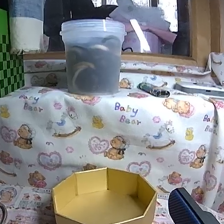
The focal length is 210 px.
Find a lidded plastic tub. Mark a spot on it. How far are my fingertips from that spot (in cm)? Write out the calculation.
Where the fingertips would meet: at (83, 186), depth ≈ 12.9 cm
Lidded plastic tub: at (92, 56), depth ≈ 26.5 cm
Forward = object depth − fingertip depth = 26.5 − 12.9 = 13.6 cm
Right of the fingertips ≈ 1.2 cm
Down from the fingertips ≈ -13.1 cm
Distance = √(forward² + right² + down²) = √(13.6² + 1.2² + (-13.1)²) = 18.9 cm
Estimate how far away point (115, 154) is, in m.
0.289
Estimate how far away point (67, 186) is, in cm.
27.1
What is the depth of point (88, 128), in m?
0.279
